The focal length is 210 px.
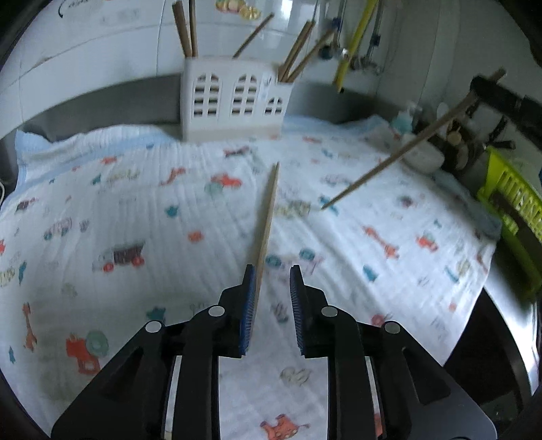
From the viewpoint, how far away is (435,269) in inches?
7.57

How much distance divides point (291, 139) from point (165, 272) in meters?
0.327

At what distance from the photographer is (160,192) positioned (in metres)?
0.211

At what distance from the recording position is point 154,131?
307 millimetres

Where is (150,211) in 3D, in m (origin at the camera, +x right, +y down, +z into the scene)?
(-0.126, -0.008, 0.188)

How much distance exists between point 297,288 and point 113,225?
186 millimetres

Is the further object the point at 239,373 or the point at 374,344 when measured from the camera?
the point at 239,373

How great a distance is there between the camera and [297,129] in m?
0.435

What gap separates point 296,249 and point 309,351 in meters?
0.123

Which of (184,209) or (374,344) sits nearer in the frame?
(374,344)

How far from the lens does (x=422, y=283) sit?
0.574 ft

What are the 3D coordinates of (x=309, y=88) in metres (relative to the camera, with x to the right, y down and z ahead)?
(0.089, -0.318, 0.433)

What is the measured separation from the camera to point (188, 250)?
0.165 metres

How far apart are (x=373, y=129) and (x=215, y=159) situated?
0.438m

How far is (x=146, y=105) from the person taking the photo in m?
0.291

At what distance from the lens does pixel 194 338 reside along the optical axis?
6.1cm

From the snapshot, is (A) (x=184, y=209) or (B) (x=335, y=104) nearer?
(A) (x=184, y=209)

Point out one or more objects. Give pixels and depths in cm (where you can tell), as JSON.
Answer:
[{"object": "green rack", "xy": [515, 209]}, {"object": "white utensil holder", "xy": [234, 101], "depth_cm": 28.8}, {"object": "wooden chopstick", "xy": [268, 216], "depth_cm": 20.8}]
